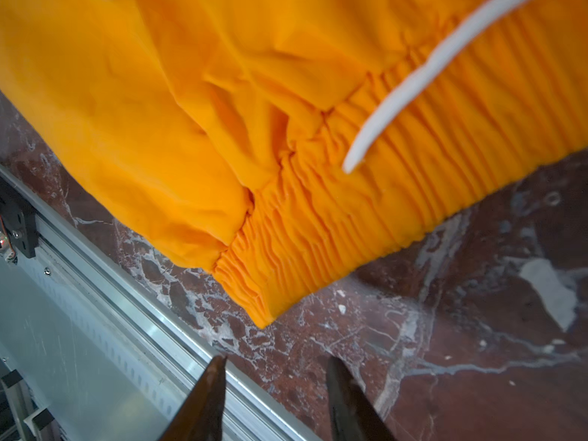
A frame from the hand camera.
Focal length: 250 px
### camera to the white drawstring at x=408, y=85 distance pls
about 0.069 m

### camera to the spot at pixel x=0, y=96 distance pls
about 0.216 m

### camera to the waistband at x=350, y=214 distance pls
about 0.080 m

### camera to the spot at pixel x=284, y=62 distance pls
about 0.079 m

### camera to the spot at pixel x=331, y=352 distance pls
about 0.145 m

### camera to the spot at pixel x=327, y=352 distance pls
about 0.147 m

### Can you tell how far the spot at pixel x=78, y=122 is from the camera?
about 0.133 m

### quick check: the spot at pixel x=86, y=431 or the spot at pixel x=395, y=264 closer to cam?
the spot at pixel x=395, y=264

